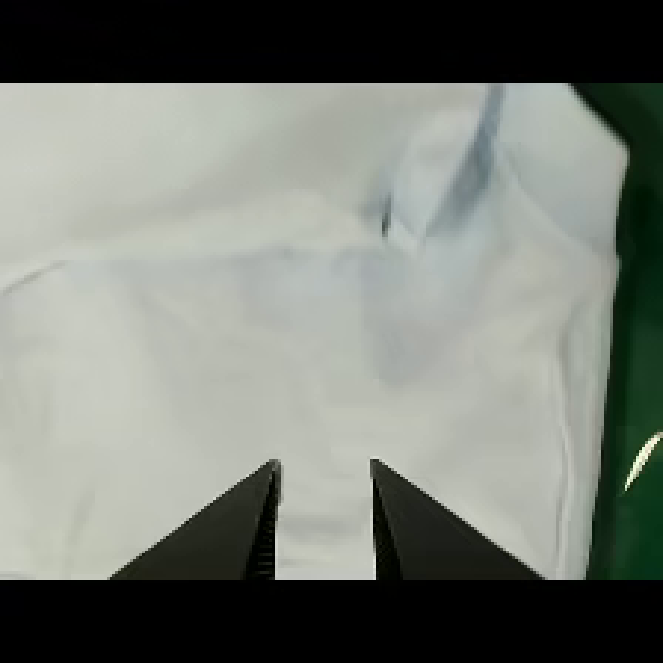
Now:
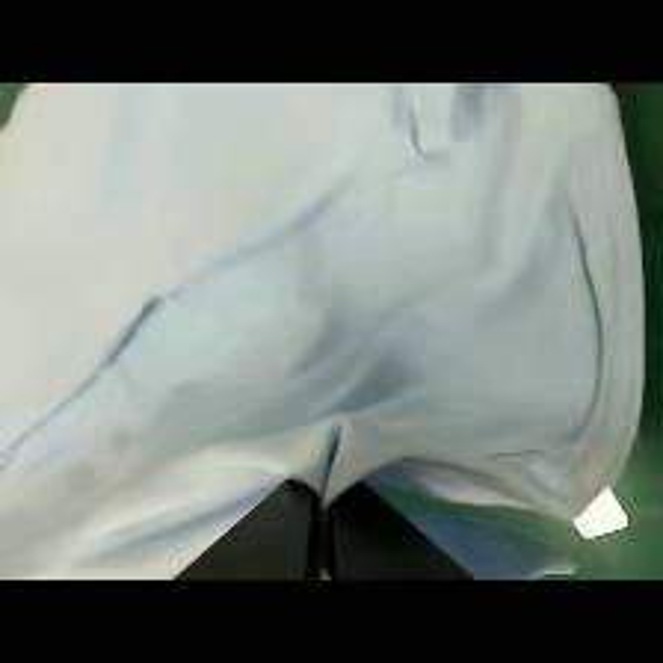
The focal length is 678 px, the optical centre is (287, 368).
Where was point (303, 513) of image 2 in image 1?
on the gripper
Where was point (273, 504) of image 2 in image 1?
on the gripper
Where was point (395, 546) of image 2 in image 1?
on the gripper
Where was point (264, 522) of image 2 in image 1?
on the gripper
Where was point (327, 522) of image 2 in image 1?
on the gripper
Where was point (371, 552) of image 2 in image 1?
on the gripper
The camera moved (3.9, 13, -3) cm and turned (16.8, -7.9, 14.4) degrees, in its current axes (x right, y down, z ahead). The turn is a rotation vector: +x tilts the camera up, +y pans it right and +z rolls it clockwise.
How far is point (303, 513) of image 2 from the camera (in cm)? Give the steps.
Match in image 1: it moves with the camera, so can't triangulate
Depth ~ 13.3 cm
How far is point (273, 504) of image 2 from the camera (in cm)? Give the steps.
Match in image 1: it moves with the camera, so can't triangulate
Depth ~ 13.8 cm
